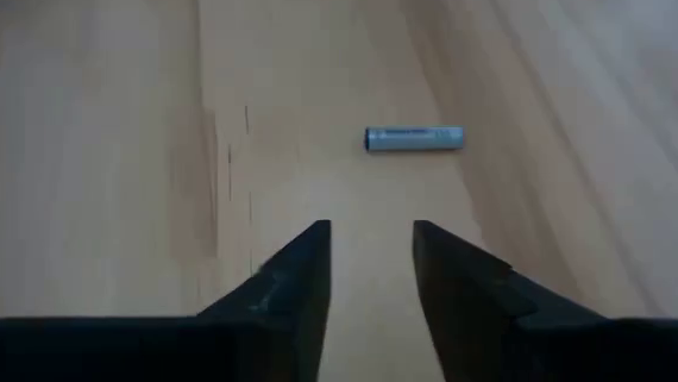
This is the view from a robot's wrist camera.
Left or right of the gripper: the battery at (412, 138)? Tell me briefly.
Confirmed: right.

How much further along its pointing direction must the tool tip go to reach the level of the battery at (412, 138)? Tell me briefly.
0.072m along the approach axis.

